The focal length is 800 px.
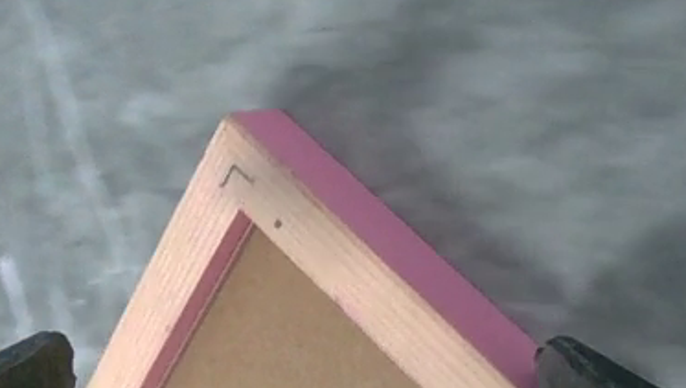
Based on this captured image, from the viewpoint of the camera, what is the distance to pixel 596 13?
6.08 inches

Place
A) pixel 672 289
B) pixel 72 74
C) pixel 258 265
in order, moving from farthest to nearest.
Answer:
pixel 72 74 → pixel 258 265 → pixel 672 289

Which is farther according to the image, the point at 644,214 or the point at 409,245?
the point at 409,245

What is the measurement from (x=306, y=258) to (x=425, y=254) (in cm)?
2.6

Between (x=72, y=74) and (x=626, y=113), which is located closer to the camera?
(x=626, y=113)

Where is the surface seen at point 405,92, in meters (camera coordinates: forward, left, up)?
(0.179, -0.014, 0.022)

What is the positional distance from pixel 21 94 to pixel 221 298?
10.3 centimetres

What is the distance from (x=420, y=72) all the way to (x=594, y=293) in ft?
0.195

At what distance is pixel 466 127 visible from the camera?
17.2 centimetres

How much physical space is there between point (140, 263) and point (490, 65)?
12.1 cm

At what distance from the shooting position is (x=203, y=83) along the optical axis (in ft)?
0.691

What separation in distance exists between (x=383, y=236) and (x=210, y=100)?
66mm

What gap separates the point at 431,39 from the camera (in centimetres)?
17.4

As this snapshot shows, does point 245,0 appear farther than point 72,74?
No

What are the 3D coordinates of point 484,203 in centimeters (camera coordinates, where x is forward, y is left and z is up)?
(17.1, -3.0, -0.2)

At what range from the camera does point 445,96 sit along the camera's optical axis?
17.3cm

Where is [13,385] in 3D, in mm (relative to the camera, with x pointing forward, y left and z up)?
(121, 51, -30)

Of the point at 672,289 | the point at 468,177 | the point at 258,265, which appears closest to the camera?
the point at 672,289

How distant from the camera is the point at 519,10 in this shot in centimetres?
16.2

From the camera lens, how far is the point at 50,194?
0.251 metres

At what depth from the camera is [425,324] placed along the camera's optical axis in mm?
160

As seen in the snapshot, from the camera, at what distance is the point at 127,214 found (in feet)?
0.764

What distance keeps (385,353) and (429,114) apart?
5.5 centimetres
